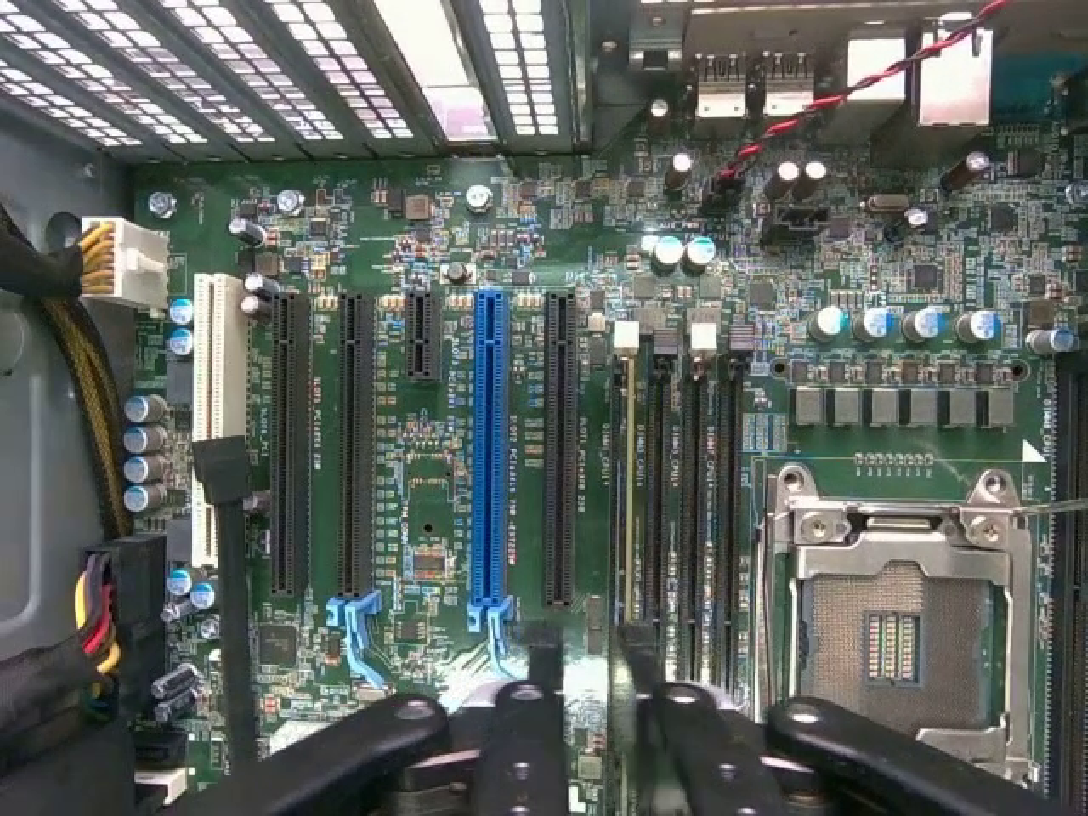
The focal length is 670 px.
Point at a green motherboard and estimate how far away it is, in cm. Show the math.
Pixel: (651, 432)
Opposite edges: (271, 496), (1059, 444)
Span in the image = √((1059 − 271)² + (496 − 444)²) = 790 px
Actual span ≈ 22.8 cm
Distance = focal length × actual span ÷ span in the image = 670 × 22.8 ÷ 790 = 19.3 cm
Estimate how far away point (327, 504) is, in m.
0.205
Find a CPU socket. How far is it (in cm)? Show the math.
Pixel: (908, 619)
Opposite edges: (787, 623), (1030, 620)
Span in the image = √((1030 − 787)² + (623 − 620)²) = 243 px
Actual span ≈ 6.8 cm
Distance = focal length × actual span ÷ span in the image = 670 × 6.8 ÷ 243 = 18.7 cm
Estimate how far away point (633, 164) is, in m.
0.197
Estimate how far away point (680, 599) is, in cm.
19.4
